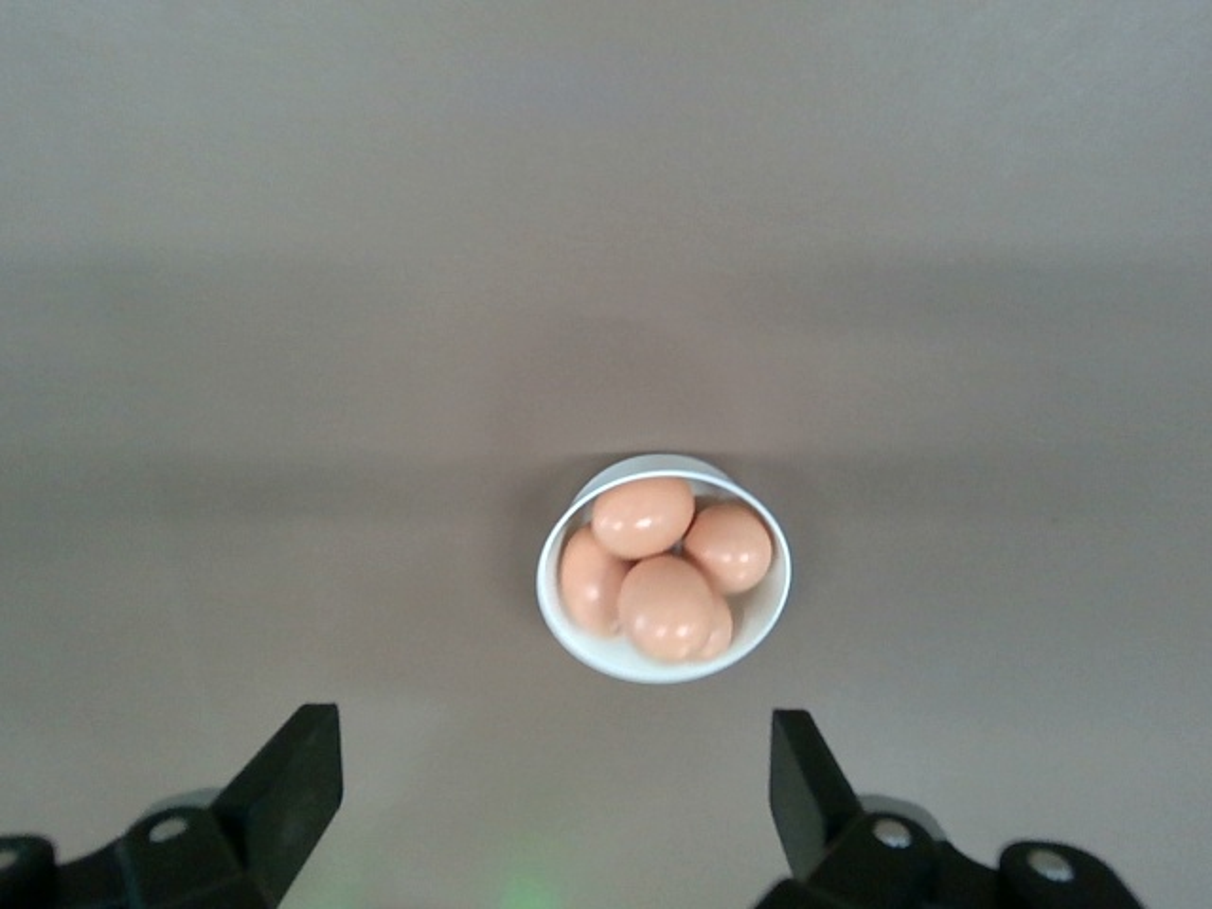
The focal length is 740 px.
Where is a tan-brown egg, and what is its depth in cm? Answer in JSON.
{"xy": [667, 601], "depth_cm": 31.8}
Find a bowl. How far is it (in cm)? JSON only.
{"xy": [760, 606], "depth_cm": 35.8}
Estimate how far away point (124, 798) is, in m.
0.46
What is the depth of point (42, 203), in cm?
31.4
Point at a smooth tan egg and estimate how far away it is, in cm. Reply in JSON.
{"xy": [641, 516], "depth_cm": 32.8}
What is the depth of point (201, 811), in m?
0.11
